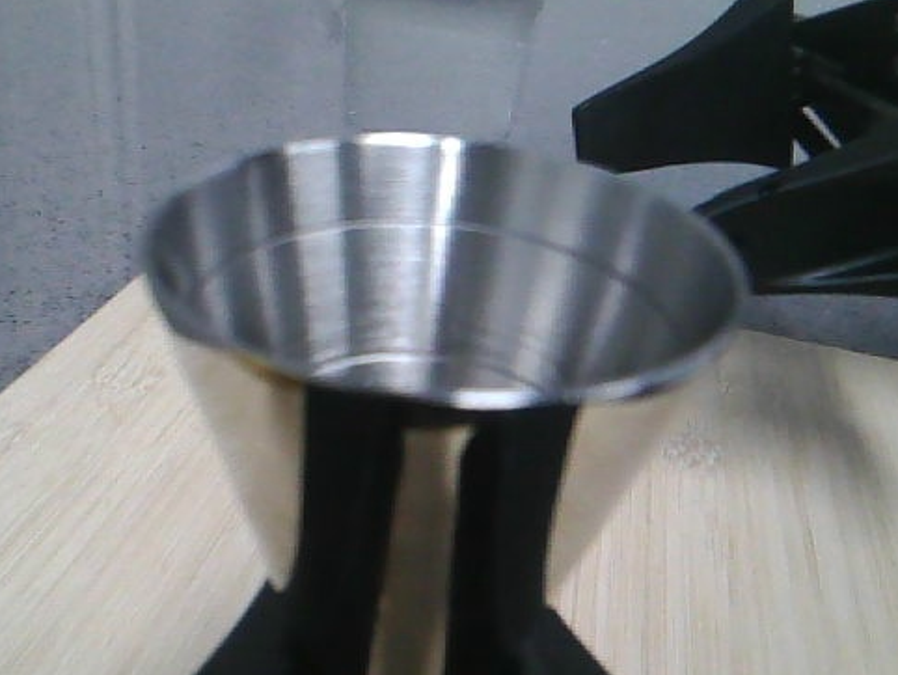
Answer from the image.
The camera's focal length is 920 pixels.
To get my fingers lined up with the jigger, which way and how far do I move sideways?
Right by 0.5 cm
Give the vertical distance between the gripper's pointing direction and the jigger in the hand-mounted camera view.
Up by 4.0 cm
